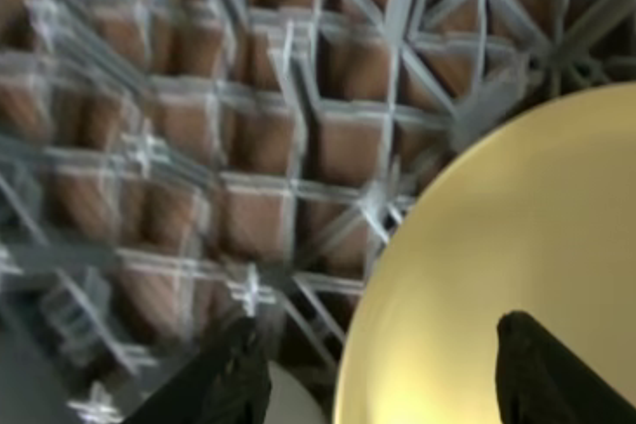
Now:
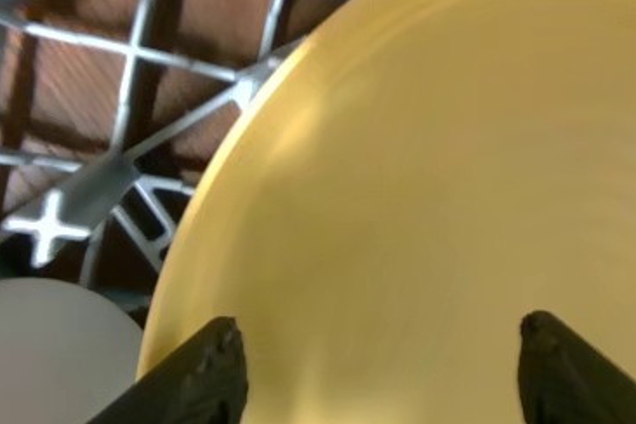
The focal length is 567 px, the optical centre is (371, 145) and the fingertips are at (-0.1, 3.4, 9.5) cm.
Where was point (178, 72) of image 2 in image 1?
[326, 205]
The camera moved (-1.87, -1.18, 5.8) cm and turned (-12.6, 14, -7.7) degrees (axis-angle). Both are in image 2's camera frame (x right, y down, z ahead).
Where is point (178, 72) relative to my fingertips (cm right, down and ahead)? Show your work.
Match in image 1: (326, 205)
Lens distortion: small, but the shift is too small to rely on once the turn is undone
Depth by eye ≈ 18.3 cm
Right of the camera = (x - centre x) · depth / focal length = (178 - 371) · 18.3 / 567 = -6.2 cm
Down from the camera = (y - centre y) · depth / focal length = (72 - 145) · 18.3 / 567 = -2.4 cm
From the fingertips = (right, down, depth) - fingertips = (-6.2, -2.4, 18.3) - (-0.1, 3.4, 9.5) = (-6.1, -5.8, 8.8) cm
Would closing now pinch that exact spot? no
